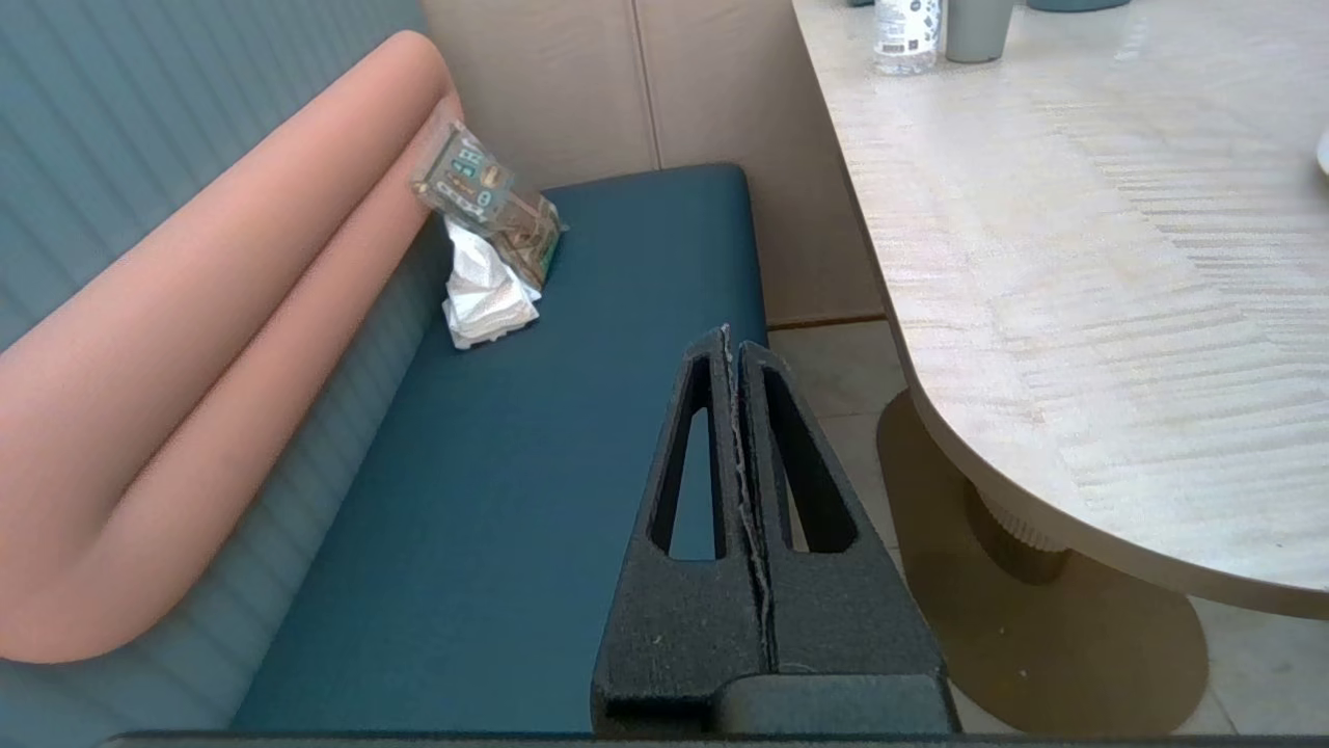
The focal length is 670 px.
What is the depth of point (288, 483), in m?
0.762
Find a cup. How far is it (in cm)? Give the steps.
Pixel: (984, 43)
Endpoints: (947, 31), (1006, 31)
Apparent size = 1006 - 947 = 59 px
Real size ≈ 6.3 cm
Distance = focal length * real size / apparent size = 670 * 6.3 / 59 = 71.5 cm
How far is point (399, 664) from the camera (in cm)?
64.8
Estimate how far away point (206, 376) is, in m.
0.620
